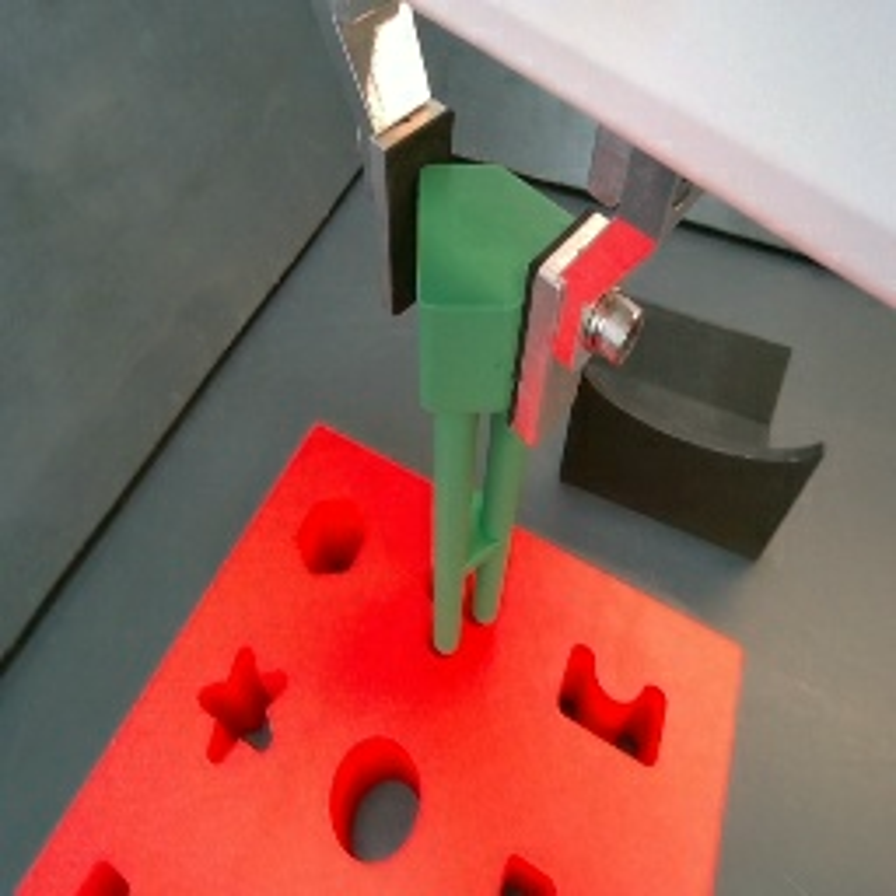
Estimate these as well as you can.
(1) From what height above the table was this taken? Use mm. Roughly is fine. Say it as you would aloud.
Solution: two hundred eighty millimetres
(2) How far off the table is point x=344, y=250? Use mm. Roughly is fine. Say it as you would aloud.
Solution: zero millimetres
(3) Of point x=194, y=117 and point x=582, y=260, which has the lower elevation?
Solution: point x=194, y=117
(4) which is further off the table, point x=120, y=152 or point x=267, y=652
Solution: point x=120, y=152
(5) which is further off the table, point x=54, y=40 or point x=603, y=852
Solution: point x=54, y=40
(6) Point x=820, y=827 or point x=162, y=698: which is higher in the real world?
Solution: point x=162, y=698
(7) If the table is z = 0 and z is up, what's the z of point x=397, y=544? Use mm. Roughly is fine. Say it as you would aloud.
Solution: fifty millimetres
